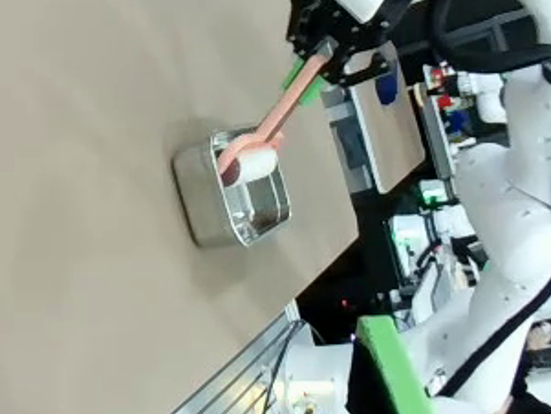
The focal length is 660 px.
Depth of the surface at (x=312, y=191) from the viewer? approx. 1106 millimeters
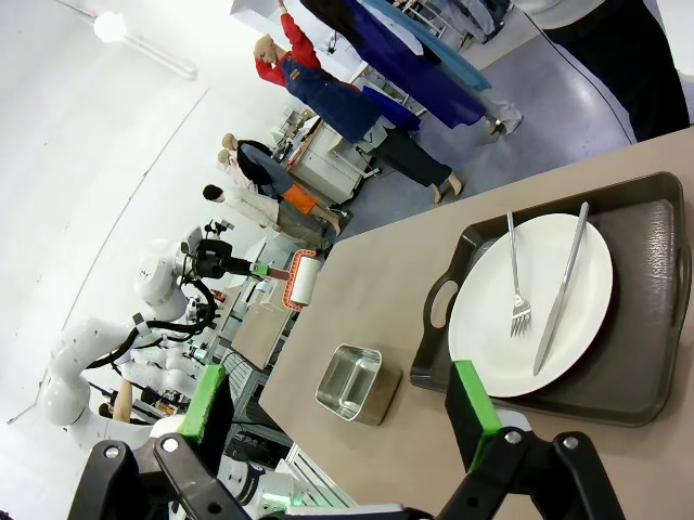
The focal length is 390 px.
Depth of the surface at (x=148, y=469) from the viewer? approx. 83 millimeters
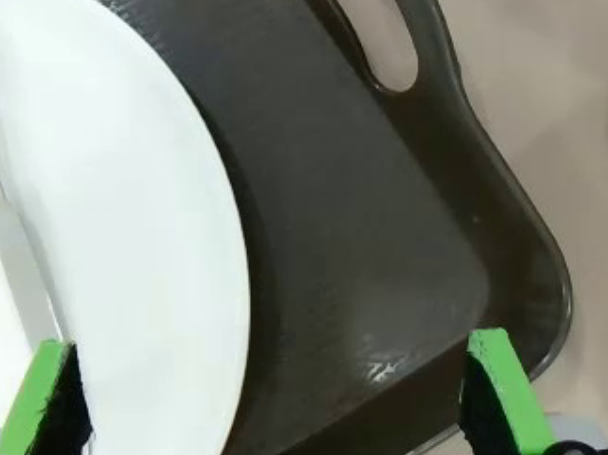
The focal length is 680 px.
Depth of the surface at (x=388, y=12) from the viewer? approx. 243 millimeters
